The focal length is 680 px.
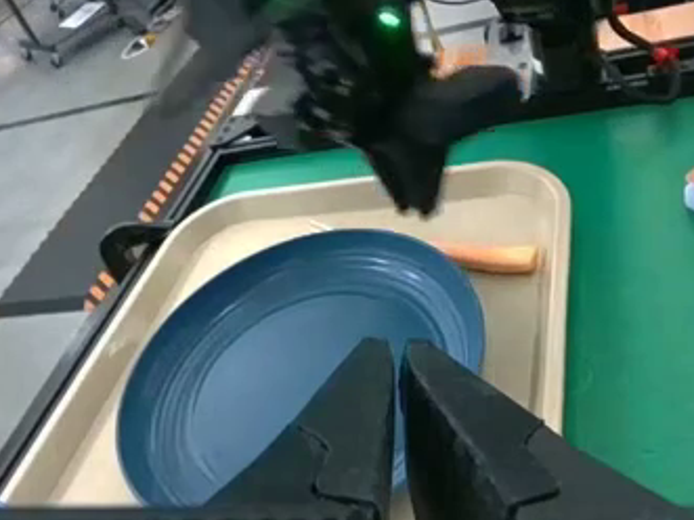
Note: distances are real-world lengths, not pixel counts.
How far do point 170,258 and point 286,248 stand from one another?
0.470 feet

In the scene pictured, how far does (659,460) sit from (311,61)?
0.290 meters

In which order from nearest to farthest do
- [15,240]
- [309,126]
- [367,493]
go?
1. [367,493]
2. [309,126]
3. [15,240]

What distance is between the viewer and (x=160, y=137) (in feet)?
11.067

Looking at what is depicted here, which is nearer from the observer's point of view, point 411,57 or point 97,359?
point 411,57

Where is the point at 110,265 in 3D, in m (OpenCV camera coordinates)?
(-0.240, 0.005, 0.682)

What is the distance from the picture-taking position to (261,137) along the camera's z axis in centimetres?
82.8

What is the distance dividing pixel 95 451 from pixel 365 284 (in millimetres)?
240

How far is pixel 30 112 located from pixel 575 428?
4.627 metres

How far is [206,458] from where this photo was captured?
46.0 cm

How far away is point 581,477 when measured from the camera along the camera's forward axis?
0.063 meters

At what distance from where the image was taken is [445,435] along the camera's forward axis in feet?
0.246

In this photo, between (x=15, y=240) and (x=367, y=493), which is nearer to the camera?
(x=367, y=493)

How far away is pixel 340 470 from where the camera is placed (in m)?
0.064

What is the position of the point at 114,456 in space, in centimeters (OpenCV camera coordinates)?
(-17.1, 14.4, 49.6)

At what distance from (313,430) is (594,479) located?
28 mm

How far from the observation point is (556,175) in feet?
1.956

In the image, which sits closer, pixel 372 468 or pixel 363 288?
pixel 372 468

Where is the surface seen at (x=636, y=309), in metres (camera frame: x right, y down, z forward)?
(0.192, 0.033, 0.456)

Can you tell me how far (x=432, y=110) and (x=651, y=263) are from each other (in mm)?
223

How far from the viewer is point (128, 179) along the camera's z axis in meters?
3.128

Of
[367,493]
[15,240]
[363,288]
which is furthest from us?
[15,240]

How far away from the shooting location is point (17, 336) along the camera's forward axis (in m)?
2.433
